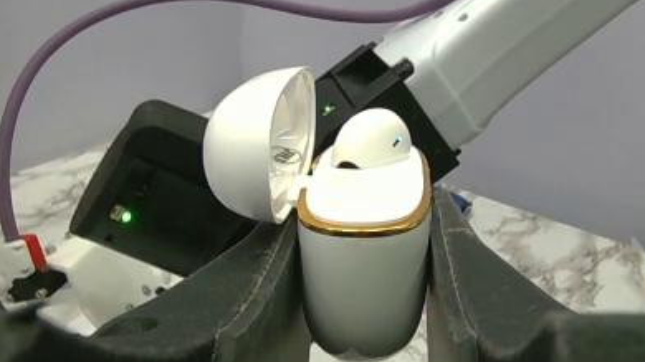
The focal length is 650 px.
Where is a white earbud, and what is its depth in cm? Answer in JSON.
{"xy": [374, 136], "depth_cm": 12.9}
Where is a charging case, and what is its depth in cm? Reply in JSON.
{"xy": [364, 219], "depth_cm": 10.7}
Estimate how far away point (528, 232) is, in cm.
78.9
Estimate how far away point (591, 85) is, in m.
0.805
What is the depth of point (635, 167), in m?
0.804
